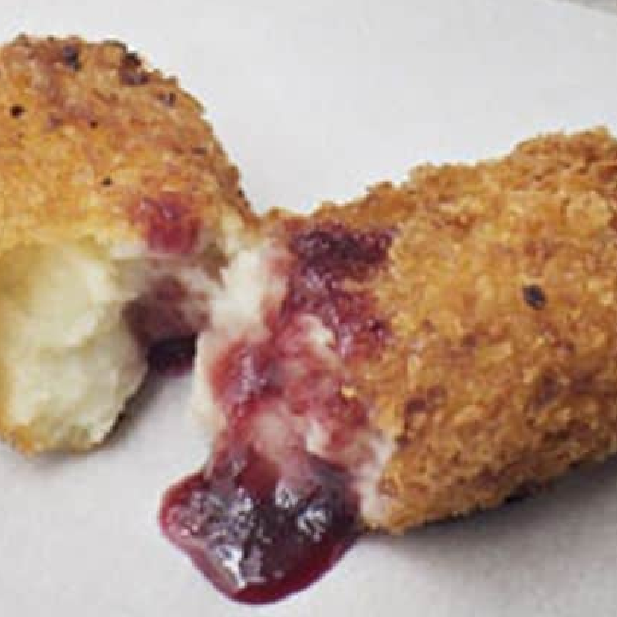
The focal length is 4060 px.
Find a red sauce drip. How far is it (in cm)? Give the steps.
Position in the image: (272, 387)
Endpoints: (238, 600), (345, 228)
Size in pixels = √((345 − 238)² + (600 − 228)²) = 387 px
True size ≈ 3.2 cm
Distance = focal length × true size ÷ size in pixels = 4060 × 3.2 ÷ 387 = 33.6 cm
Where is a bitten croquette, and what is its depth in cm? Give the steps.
Position in the image: (47, 225)
Endpoints: (28, 38), (72, 447)
Size in pixels = √((72 − 28)² + (447 − 38)²) = 411 px
True size ≈ 3.5 cm
Distance = focal length × true size ÷ size in pixels = 4060 × 3.5 ÷ 411 = 34.6 cm
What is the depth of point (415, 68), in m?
0.373
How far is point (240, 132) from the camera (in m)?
0.368
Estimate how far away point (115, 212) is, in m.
0.341
